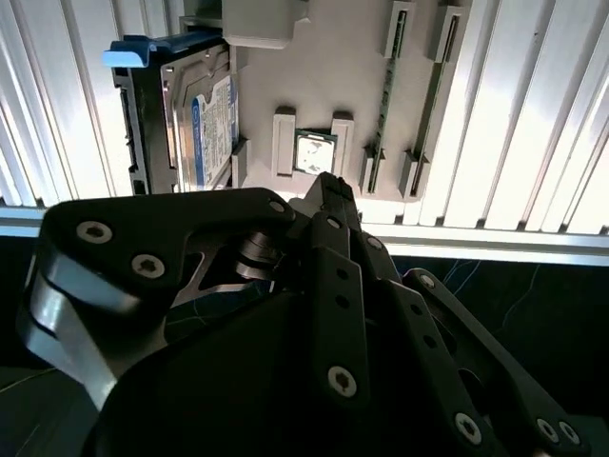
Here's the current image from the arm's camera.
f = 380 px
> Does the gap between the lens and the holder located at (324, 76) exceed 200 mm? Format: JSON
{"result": true}
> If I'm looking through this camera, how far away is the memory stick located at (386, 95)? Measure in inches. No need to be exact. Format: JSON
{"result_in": 11}
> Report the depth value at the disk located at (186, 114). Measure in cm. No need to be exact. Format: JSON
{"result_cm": 19}
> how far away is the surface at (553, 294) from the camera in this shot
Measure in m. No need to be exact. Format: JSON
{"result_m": 1.48}
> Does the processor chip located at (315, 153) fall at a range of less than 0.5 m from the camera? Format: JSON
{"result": true}
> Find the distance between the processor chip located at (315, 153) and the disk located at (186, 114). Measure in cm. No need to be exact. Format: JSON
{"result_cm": 15}
